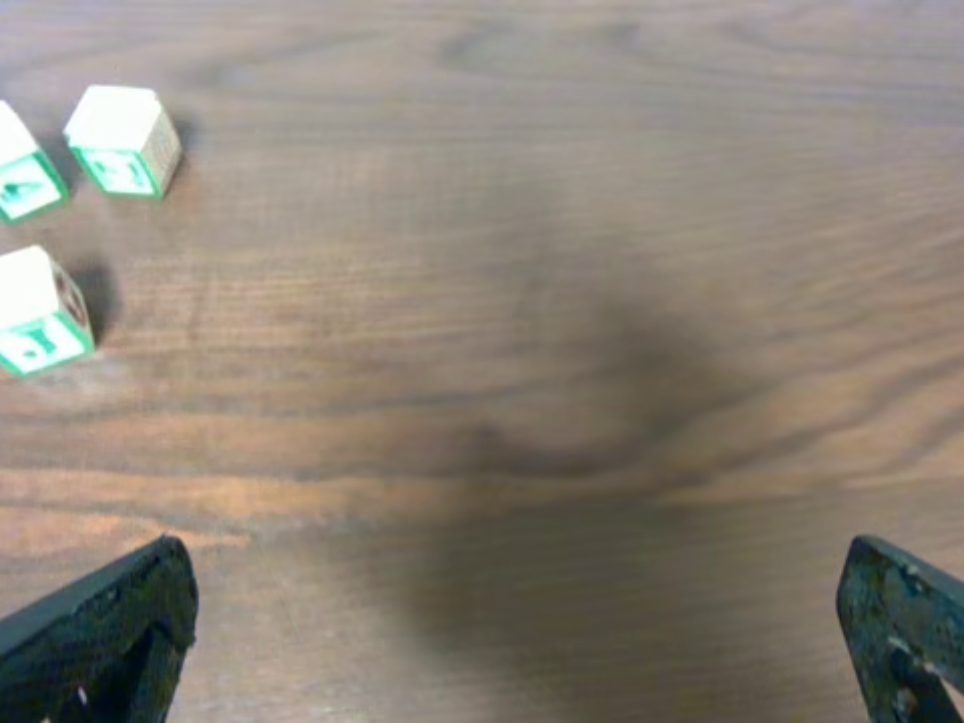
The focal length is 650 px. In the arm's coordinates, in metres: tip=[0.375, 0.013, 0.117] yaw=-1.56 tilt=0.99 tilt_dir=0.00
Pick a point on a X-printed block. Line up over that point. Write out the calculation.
X-printed block: pixel (121, 137)
Going straight down, the gripper lands at: (498, 687)
Gap right in the picture ≈ -0.168 m
Gap up in the picture ≈ 0.207 m
Picture right, in the arm's axes = (cos(yaw), sin(yaw)) = (cos(-1.56), sin(-1.56)) = (0.011, -1.000)
Picture up, in the arm's axes = (-sin(yaw), cos(yaw)) = (1.000, 0.011)
Move = gap right × picture right + gap up × picture up = -0.168 × (0.011, -1.000) + 0.207 × (1.000, 0.011) = (0.205, 0.170) m
Target = tip + move = (0.375, 0.013) + (0.205, 0.170) = (0.580, 0.183) m
Length of the move = √(0.205² + 0.170²) = 0.266 m
Lined up to begin with (within 0.02 m)? 0.266 ≥ 0.02, so no
